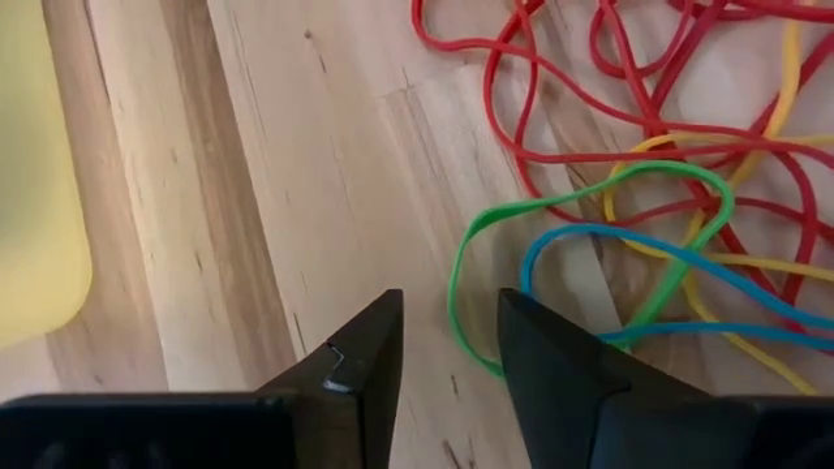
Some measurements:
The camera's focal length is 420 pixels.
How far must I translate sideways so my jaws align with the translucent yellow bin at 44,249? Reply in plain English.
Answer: I'd say 123 millimeters left.
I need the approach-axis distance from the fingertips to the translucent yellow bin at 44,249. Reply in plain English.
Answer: It's 20 millimeters.
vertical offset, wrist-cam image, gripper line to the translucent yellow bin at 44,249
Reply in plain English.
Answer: That's 9 millimeters up, gripper frame.
